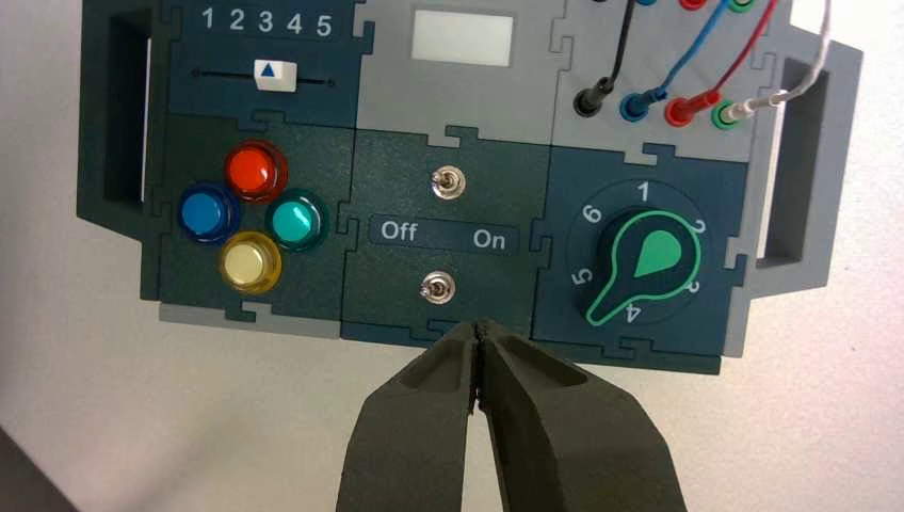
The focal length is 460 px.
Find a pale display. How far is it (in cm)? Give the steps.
Pixel: (462, 38)
Edges: (412, 34), (511, 42)
Size in the image = sqrt((511 - 412)**2 + (42 - 34)**2) = 99 px
Real size ~ 5.0 cm
Distance from the camera = focal length * real size / size in the image = 460 * 5.0 / 99 = 23.2 cm
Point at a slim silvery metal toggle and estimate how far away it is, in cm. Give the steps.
Pixel: (448, 181)
Edges: (431, 182), (466, 182)
Size in the image = 466 - 431 = 35 px
Real size ~ 1.8 cm
Distance from the camera = focal length * real size / size in the image = 460 * 1.8 / 35 = 23.7 cm
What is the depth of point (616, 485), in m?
0.070
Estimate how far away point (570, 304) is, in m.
0.235
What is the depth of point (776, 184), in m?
0.235
